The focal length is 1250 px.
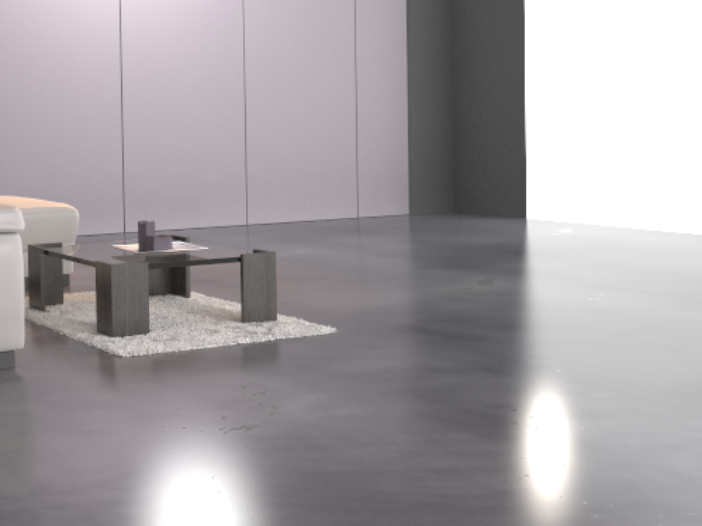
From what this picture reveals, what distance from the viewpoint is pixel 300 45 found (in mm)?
9418

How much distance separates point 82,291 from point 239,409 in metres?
2.53

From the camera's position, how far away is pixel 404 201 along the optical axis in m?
10.1

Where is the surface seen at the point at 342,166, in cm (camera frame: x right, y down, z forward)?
(-7, -75, 974)

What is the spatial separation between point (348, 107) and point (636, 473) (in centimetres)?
703

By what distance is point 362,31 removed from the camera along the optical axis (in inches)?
383

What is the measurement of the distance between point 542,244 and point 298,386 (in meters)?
4.28

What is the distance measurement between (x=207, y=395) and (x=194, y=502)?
1009 millimetres

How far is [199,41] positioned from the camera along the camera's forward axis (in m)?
8.94

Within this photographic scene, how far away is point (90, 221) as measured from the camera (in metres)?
8.59

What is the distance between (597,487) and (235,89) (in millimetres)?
6720

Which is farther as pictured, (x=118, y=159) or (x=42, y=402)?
(x=118, y=159)

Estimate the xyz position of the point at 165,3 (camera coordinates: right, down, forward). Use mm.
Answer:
(-1326, -1859, 8754)

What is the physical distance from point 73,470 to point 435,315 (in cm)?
244

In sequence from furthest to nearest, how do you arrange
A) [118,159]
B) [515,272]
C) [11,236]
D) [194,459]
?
[118,159]
[515,272]
[11,236]
[194,459]

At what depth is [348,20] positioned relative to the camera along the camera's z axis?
9.64m

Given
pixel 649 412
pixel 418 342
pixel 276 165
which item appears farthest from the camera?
pixel 276 165

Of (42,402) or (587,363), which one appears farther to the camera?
(587,363)

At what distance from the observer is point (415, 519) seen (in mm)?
2574

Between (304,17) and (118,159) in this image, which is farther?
(304,17)

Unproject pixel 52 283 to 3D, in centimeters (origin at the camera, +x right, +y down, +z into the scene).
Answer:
(-128, 9, 530)

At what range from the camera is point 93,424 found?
3323 millimetres

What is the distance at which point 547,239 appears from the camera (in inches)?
318
